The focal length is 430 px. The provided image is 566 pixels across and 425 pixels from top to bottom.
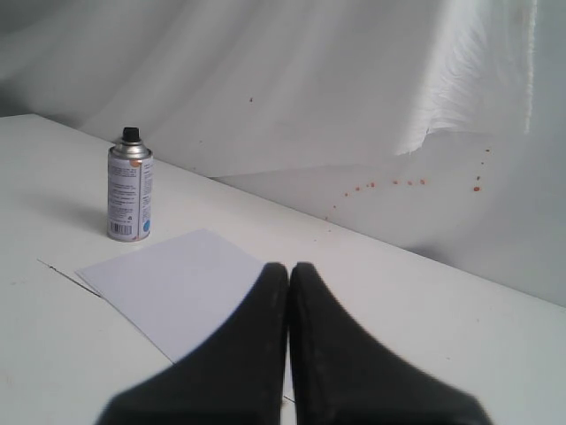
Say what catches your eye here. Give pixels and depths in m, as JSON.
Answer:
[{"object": "paper", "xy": [168, 282], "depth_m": 0.556}]

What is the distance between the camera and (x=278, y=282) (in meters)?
0.101

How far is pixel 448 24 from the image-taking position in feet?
1.907

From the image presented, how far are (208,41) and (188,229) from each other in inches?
13.58

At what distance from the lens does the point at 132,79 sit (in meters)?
0.908

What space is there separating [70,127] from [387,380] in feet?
3.725

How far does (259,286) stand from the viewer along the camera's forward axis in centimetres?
10.0

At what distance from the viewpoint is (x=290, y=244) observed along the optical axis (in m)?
0.700

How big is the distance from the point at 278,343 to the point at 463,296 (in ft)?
2.098

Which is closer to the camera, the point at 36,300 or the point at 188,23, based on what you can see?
the point at 36,300

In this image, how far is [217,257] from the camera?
631 millimetres

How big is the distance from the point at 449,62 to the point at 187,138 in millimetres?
516

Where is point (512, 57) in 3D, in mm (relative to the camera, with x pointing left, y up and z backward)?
(-305, 180, -583)

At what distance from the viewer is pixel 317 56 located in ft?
2.274

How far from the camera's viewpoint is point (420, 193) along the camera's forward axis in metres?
0.705

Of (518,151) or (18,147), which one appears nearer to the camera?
(518,151)

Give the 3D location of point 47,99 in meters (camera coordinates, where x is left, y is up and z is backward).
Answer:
(0.567, 0.228, -1.062)

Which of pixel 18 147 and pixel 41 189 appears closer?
pixel 41 189
